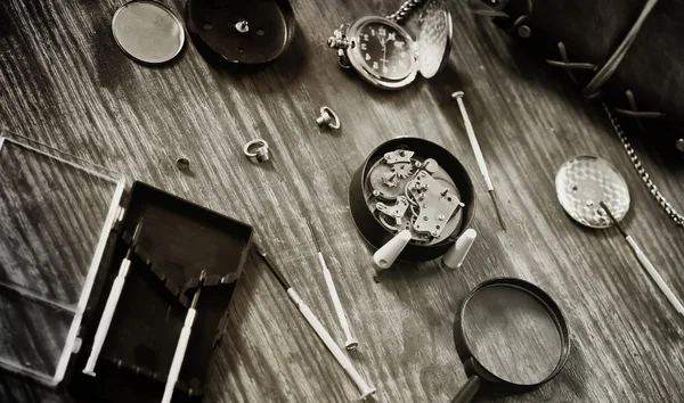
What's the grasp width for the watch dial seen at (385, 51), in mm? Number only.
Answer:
37
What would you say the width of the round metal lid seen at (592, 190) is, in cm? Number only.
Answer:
4.6
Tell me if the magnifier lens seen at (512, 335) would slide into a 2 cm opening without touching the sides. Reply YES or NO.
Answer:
NO.
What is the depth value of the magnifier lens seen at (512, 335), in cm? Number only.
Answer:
50.3
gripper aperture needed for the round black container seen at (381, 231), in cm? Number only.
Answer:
6.5
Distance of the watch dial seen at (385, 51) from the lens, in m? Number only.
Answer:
0.552
